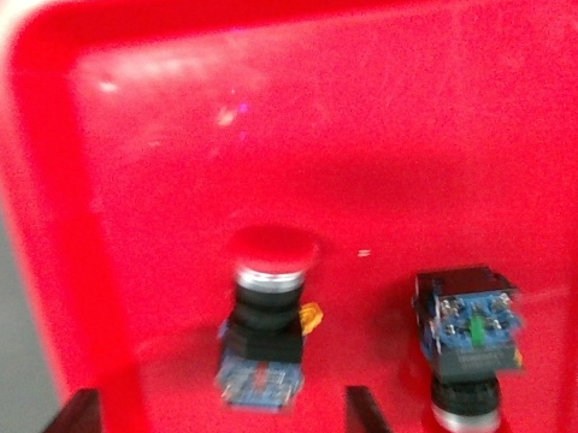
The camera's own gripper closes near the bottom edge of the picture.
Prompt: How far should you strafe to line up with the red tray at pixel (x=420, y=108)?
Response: right 7.7 centimeters

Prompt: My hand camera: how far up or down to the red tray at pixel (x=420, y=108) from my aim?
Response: up 11.5 centimeters

